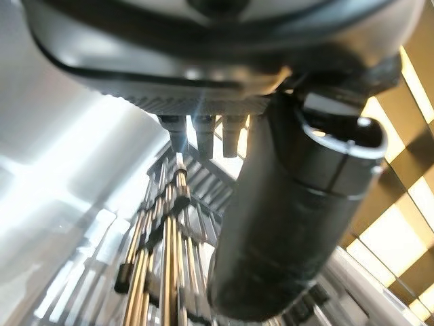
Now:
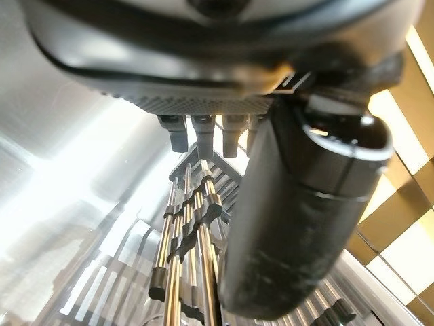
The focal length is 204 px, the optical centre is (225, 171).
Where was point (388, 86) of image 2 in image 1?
on the gripper
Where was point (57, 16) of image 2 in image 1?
on the gripper
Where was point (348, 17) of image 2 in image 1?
on the gripper
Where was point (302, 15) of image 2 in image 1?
on the gripper
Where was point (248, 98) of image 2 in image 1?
on the gripper
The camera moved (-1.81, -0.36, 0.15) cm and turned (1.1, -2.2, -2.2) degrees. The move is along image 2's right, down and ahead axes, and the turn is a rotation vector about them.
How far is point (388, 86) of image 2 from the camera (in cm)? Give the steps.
Match in image 1: it moves with the camera, so can't triangulate
Depth ≈ 5.5 cm
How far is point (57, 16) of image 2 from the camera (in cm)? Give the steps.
Match in image 1: it moves with the camera, so can't triangulate
Depth ≈ 4.2 cm
